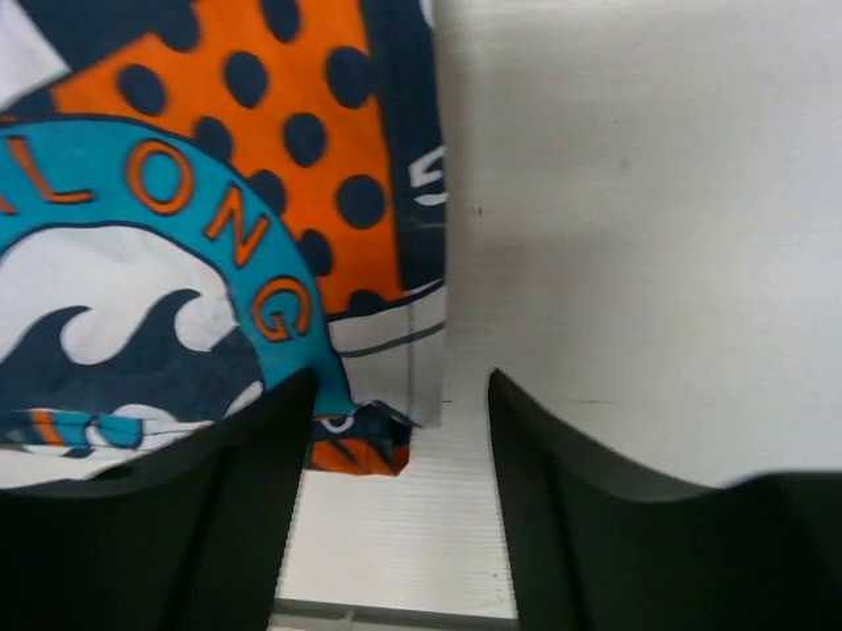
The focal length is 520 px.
| the shorts at (362, 448) side relative to gripper (left/right) | left |
